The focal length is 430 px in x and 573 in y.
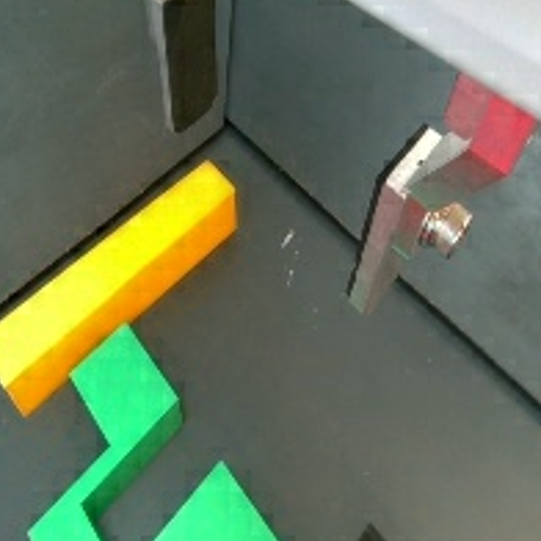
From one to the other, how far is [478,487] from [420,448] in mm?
39

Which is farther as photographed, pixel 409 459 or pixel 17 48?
pixel 17 48

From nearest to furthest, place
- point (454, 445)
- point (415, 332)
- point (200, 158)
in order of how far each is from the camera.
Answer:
point (454, 445)
point (415, 332)
point (200, 158)

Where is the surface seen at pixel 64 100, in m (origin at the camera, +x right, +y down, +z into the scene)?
(-0.169, -0.105, 0.344)

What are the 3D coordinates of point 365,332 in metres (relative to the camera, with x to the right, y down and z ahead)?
(0.074, 0.036, 0.341)

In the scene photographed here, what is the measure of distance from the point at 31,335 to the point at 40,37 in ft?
0.596

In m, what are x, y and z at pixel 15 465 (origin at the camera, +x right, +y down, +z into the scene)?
(-0.170, 0.097, 0.274)

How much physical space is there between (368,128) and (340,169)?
3.5 centimetres

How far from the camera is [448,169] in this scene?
0.338ft

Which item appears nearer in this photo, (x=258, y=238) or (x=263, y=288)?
(x=263, y=288)

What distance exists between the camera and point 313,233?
1.266 feet

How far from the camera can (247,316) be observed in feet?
1.118

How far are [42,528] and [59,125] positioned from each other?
23.1cm

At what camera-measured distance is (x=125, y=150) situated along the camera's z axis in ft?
1.229

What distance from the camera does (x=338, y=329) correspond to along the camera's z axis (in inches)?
13.42

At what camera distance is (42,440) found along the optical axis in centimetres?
28.4

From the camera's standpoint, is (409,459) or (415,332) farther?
(415,332)

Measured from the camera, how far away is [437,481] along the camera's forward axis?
29.1cm

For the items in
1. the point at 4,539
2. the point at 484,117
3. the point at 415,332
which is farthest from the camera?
the point at 415,332

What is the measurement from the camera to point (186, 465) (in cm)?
28.4

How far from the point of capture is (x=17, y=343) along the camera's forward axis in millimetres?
275

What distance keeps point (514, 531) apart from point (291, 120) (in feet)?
0.963

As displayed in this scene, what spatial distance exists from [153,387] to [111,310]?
0.062 m
